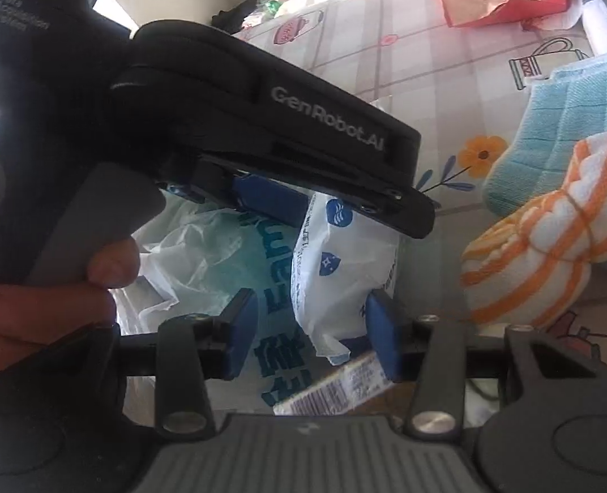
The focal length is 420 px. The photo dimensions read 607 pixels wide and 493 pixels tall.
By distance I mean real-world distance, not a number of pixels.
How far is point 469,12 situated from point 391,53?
8.6cm

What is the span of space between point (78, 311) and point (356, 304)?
0.282 feet

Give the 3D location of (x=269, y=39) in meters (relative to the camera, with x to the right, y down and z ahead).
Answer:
(-0.048, -0.284, 0.526)

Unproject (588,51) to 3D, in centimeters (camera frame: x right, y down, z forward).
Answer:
(21.2, -13.8, 23.2)

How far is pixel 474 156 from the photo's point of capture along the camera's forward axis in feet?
0.813

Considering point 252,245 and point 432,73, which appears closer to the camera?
point 252,245

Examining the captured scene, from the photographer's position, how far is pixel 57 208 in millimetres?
103

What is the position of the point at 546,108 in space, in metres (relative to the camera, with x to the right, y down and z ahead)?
(0.153, -0.082, 0.220)

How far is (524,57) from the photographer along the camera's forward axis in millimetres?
263

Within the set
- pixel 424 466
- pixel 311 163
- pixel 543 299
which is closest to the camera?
pixel 424 466

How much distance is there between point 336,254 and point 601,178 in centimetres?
12.1

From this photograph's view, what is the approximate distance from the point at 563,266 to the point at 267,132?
0.462 ft

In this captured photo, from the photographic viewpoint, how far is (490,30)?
0.299 meters

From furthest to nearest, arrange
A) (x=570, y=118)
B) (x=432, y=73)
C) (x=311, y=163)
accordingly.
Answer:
(x=432, y=73), (x=570, y=118), (x=311, y=163)

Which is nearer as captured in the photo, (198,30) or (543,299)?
(198,30)

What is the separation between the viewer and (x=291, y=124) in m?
0.098

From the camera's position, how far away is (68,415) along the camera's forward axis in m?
0.056

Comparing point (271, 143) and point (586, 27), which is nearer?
point (271, 143)

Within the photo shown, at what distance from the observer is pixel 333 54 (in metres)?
0.410

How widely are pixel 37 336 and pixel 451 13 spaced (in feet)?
1.203

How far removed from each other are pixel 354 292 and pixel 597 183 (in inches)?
4.58

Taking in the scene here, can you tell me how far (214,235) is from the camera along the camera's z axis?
209 millimetres

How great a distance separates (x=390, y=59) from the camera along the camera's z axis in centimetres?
35.1
